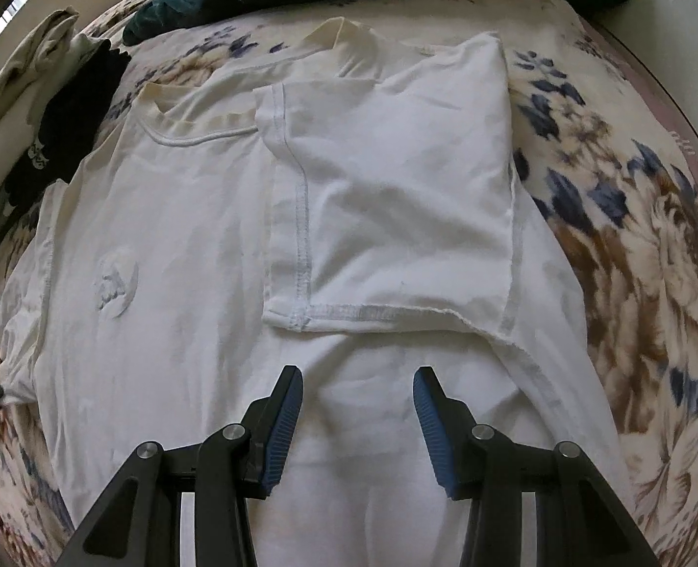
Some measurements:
For the spot at column 155, row 517 and the spot at column 332, row 402, which is farther from the camera? Reply in plain English.
Answer: Of the pair the spot at column 155, row 517 and the spot at column 332, row 402, the one farther out is the spot at column 332, row 402.
Along the viewing direction, how far away is the white T-shirt near column 178, row 237? Reply in plain English.
Answer: In camera coordinates, the white T-shirt near column 178, row 237 has a depth of 150 mm.
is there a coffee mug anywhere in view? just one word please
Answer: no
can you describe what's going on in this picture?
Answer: a white shirt is laid out on a floral-patterned cover, with one side folded inward over the front. two dark gripper fingers reach in from the bottom of the view. some other fabric, including black and dark green pieces, is bunched up along the top and left edges.
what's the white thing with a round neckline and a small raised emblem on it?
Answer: a white shirt
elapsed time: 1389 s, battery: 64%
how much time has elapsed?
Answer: 1389 s
